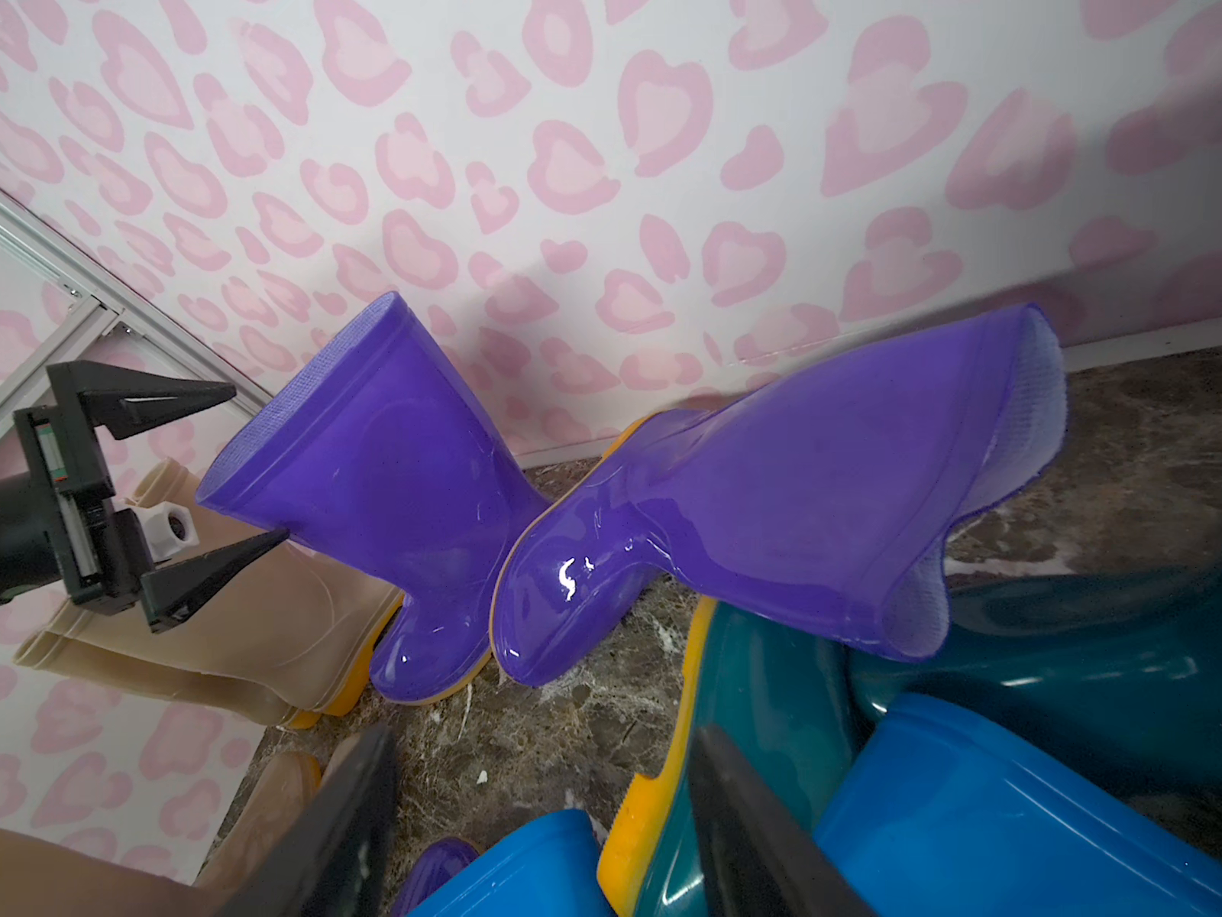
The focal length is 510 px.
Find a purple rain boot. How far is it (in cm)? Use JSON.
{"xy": [795, 498], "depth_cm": 23.6}
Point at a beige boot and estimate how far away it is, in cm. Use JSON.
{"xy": [286, 632], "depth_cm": 49.7}
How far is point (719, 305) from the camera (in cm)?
39.8
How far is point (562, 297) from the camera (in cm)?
43.9
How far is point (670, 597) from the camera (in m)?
0.395
